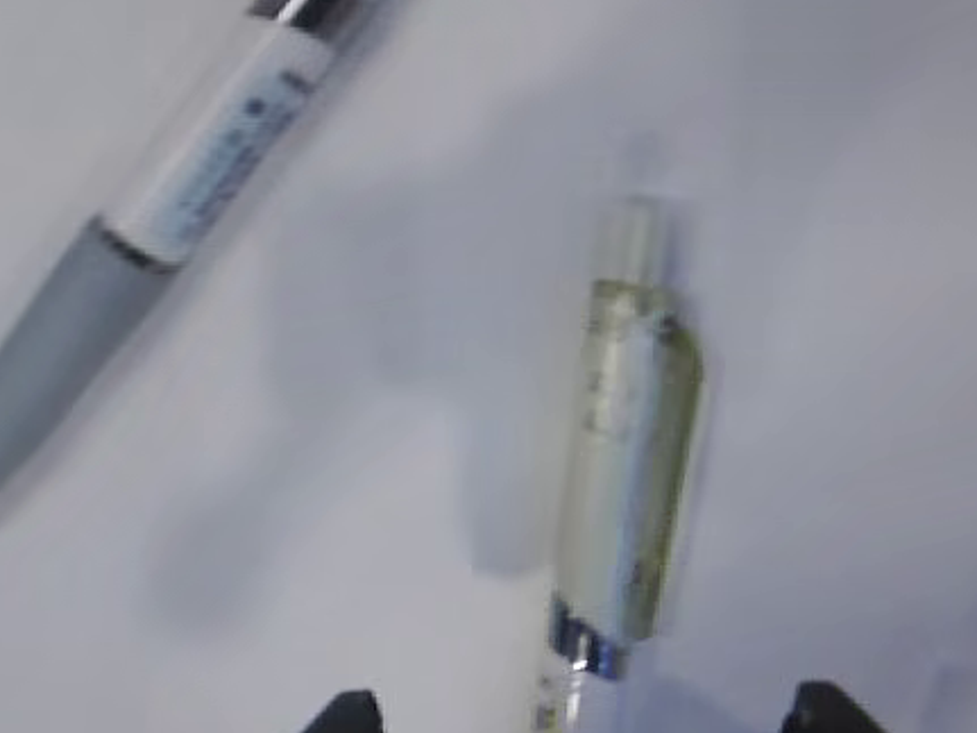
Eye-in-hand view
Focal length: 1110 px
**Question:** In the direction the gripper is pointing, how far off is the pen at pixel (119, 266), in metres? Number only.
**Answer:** 0.045

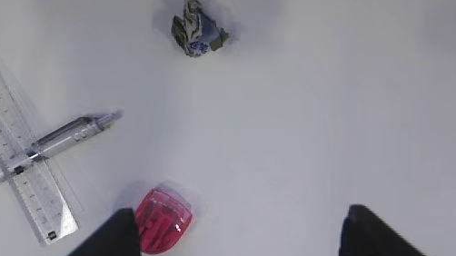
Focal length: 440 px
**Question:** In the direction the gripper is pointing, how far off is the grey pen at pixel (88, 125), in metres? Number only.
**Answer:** 0.186

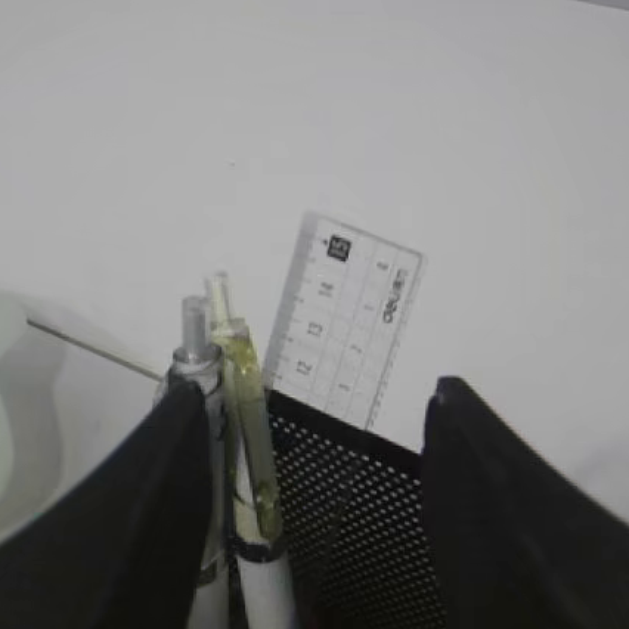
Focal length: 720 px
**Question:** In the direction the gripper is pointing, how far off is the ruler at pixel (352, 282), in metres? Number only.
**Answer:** 0.040

